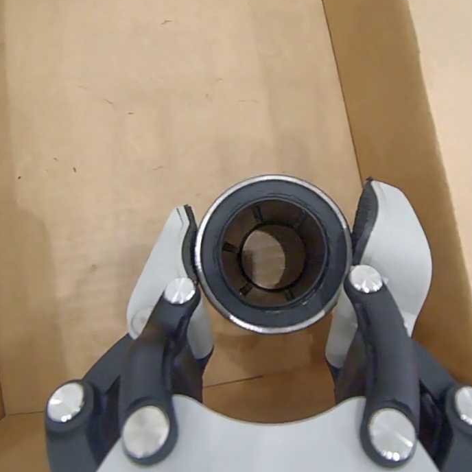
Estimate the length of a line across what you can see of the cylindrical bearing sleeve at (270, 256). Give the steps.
Physical size ≈ 5.0 cm
Endpoints: (243, 327), (300, 180)
Size in pixels = sqrt((300 - 243)^2 + (327 - 180)^2) = 158 px
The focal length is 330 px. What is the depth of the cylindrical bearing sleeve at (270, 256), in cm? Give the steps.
Distance = focal length * physical size / size in pixels = 330 * 5.0 / 158 = 10.4 cm
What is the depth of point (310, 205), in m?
0.109
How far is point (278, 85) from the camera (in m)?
0.184
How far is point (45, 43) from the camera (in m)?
0.175
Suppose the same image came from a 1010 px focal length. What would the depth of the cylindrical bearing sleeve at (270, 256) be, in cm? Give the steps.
Distance = focal length * physical size / size in pixels = 1010 * 5.0 / 158 = 32.0 cm
